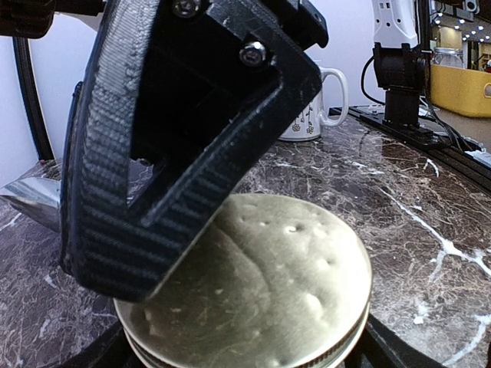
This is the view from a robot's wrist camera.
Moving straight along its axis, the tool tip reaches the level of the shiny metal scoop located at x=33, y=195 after 10.7cm.
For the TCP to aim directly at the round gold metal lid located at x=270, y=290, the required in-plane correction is 0.6cm right and 3.1cm up.
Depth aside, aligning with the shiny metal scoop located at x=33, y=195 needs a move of 19.3cm left and 0.0cm up.
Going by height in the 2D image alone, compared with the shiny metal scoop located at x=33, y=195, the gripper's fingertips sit lower.
